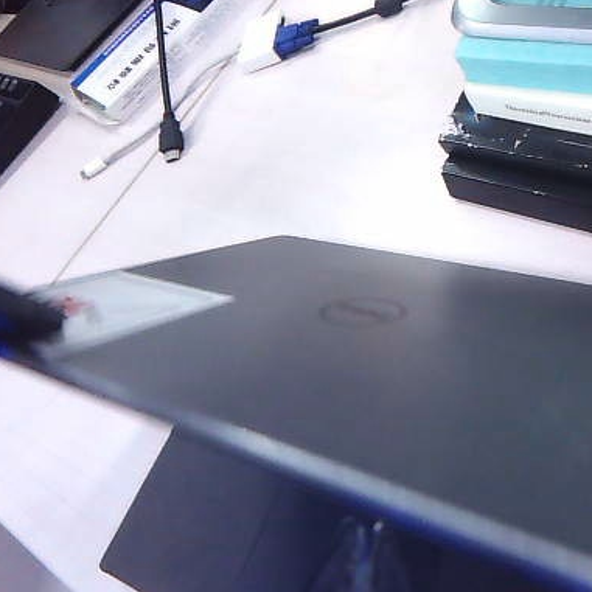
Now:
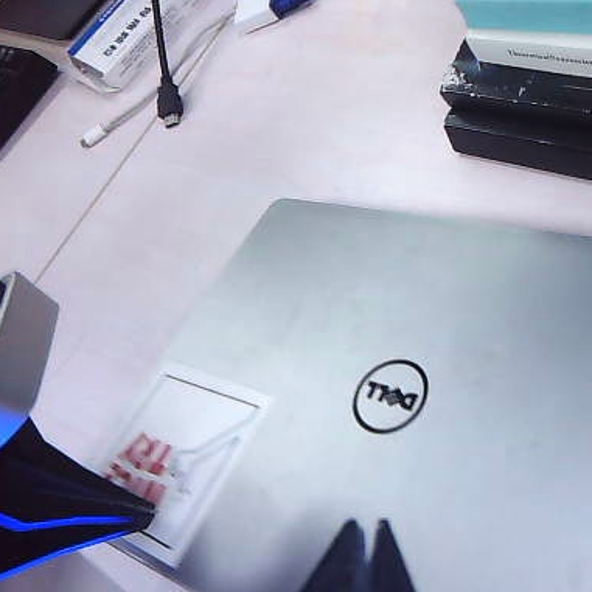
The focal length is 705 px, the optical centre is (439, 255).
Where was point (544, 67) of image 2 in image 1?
[539, 122]
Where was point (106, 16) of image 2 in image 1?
[110, 50]
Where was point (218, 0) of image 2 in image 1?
[222, 39]
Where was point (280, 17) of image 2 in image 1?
[283, 59]
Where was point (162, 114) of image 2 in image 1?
[163, 148]
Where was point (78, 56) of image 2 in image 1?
[81, 89]
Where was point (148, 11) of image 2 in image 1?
[152, 47]
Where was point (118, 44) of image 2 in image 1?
[122, 78]
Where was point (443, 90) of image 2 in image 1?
[442, 139]
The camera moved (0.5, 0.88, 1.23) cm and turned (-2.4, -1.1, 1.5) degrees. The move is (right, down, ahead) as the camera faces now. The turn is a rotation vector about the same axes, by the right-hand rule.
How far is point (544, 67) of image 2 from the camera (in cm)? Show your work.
Match in image 1: (539, 122)
Lens distortion: small
Without the rotation = (539, 122) rotated by (2.4, 1.1, -1.5) degrees = (550, 88)
Parallax in y = 88 - 67 = 21 px
Pixels from centre = 88 - 255 = -167 px
Depth = (focal length * move down - pixels from centre * move ahead) / parallax = (705 * 0.88 - (-167) * 1.23) / 21 = (620.4 - (-205.41)) / 21 = 825.81 / 21 = 39.3 cm
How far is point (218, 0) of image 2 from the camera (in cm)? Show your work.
Match in image 1: (222, 39)
Lens distortion: small
Without the rotation = (222, 39) rotated by (2.4, 1.1, -1.5) degrees = (228, 13)
Parallax in y = 13 - 0 = 13 px
Pixels from centre = 13 - 255 = -242 px
Depth = (focal length * move down - pixels from centre * move ahead) / parallax = (705 * 0.88 - (-242) * 1.23) / 13 = (620.4 - (-297.66)) / 13 = 918.06 / 13 = 70.6 cm
